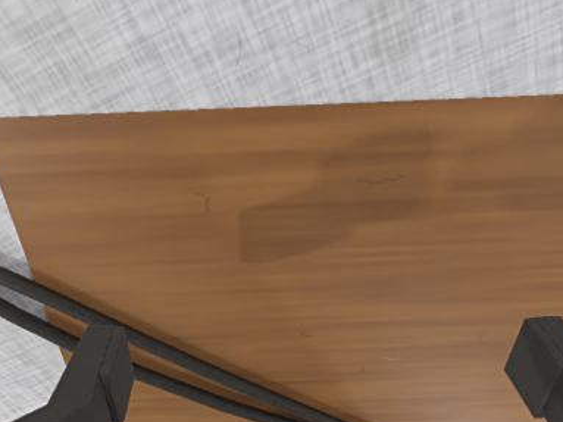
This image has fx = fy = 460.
Could you estimate how far the point at column 147, row 406 is from the camera (centimeters)? Answer in JSON.
Answer:
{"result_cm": 17.9}
Quick one: the point at column 391, row 421 nearer the lens than the point at column 432, row 168? Answer in JSON.
Answer:
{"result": false}
Checking: how far is the point at column 541, row 122 from my camera right now (centimeters)? Answer in JSON.
Answer:
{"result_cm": 13.4}
Depth reading at the point at column 490, row 312 (centimeters)? Answer in JSON.
Answer:
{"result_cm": 16.7}
Camera-to-point at column 407, row 408 range (centimeters)? Answer in JSON.
Answer:
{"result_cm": 19.0}
What depth would a depth sensor at the camera report for the point at column 184, row 250 (centimeters)? Answer in JSON.
Answer:
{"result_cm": 14.4}
